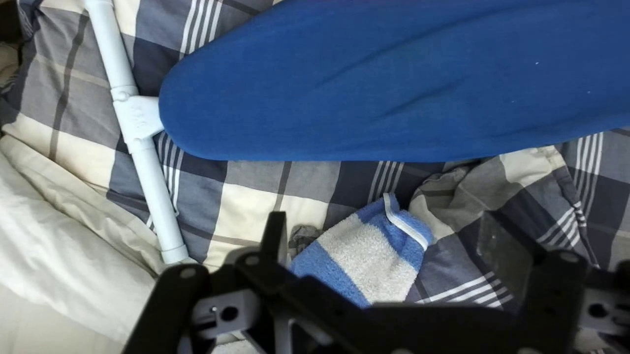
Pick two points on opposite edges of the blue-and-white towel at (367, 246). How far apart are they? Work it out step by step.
Real size: about 12.3 cm
Endpoints: (331, 228), (418, 272)
Size in pixels = sqrt((418 - 331)^2 + (272 - 228)^2) = 97 px
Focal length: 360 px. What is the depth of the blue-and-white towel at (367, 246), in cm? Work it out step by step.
Distance from the camera = focal length * real size / size in pixels = 360 * 12.3 / 97 = 45.6 cm
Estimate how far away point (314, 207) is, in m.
0.499
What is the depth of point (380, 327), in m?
0.077
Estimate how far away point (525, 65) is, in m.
0.491
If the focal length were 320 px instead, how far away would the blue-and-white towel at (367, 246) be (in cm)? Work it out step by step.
Distance from the camera = focal length * real size / size in pixels = 320 * 12.3 / 97 = 40.6 cm
